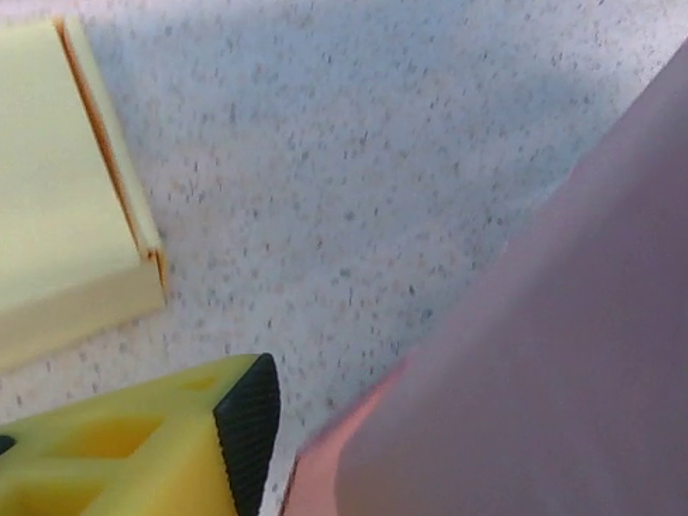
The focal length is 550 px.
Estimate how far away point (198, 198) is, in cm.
22.4
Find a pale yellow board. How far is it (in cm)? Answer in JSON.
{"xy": [47, 223], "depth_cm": 16.1}
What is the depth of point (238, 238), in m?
0.222
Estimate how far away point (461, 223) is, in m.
0.260
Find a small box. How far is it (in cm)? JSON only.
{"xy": [66, 265], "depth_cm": 15.8}
